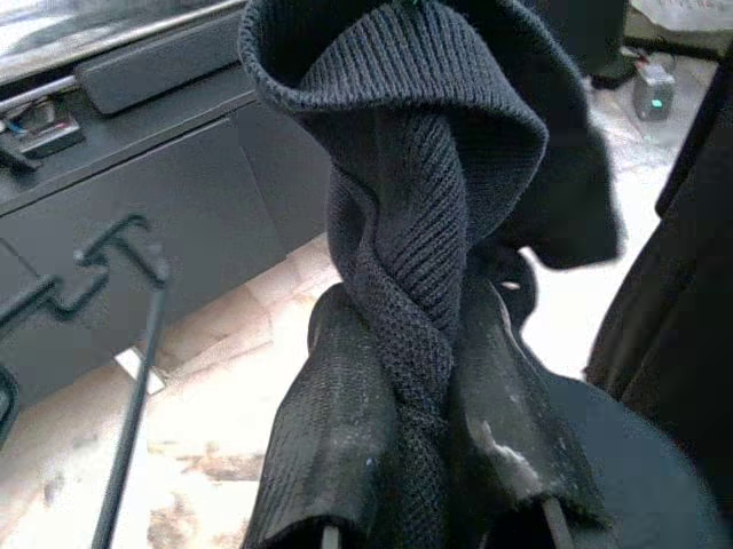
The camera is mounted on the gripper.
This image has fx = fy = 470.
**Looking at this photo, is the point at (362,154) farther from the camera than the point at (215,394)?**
no

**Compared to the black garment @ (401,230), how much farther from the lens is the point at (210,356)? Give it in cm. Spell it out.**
ninety-eight centimetres

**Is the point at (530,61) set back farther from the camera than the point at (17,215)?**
no

